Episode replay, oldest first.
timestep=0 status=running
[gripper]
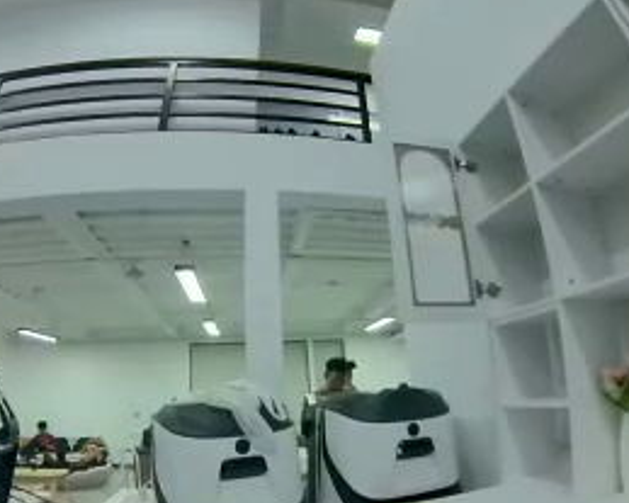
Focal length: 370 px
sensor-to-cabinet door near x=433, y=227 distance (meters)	1.12
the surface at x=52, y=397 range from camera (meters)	5.45
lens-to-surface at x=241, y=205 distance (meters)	2.54
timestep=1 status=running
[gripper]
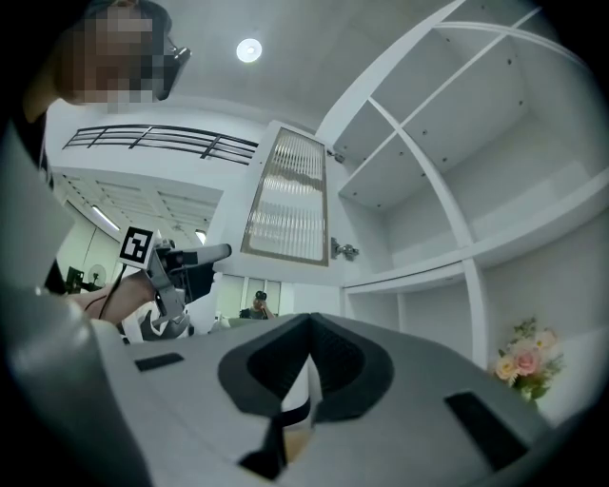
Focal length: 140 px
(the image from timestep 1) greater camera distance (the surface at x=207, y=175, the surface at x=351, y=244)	surface at x=207, y=175
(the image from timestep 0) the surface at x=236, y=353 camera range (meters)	6.34
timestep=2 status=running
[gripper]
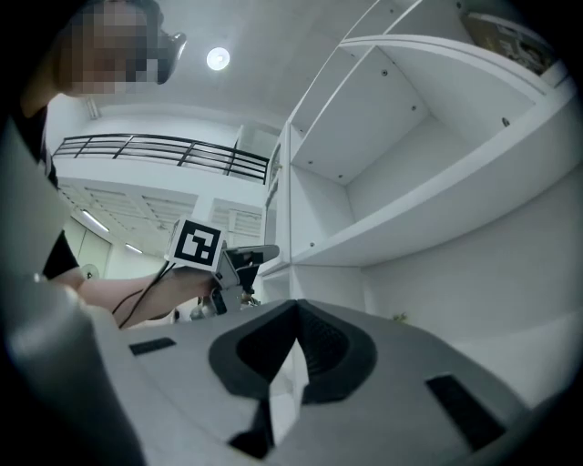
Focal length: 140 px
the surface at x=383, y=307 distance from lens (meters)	0.30
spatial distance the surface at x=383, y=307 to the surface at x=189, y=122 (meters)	4.62
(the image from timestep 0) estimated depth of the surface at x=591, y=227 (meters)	0.90
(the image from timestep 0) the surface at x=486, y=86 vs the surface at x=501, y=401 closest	surface at x=501, y=401
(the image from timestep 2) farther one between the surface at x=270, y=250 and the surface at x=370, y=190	surface at x=370, y=190
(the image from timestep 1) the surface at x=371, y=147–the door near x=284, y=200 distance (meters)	0.54
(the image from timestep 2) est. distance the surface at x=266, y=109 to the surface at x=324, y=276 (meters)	4.82
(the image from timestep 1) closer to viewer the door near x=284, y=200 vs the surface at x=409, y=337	surface at x=409, y=337
